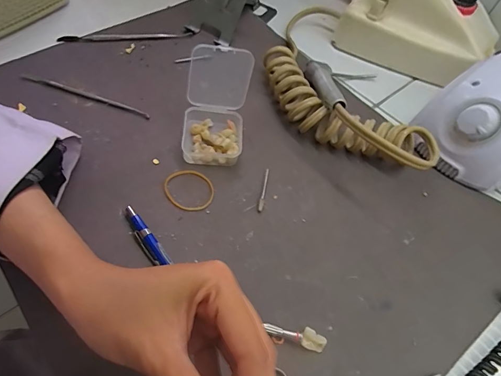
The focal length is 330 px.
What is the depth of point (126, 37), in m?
0.39
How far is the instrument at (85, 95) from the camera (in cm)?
34.1
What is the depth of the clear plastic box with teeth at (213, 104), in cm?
29.4
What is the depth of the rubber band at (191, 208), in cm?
29.4
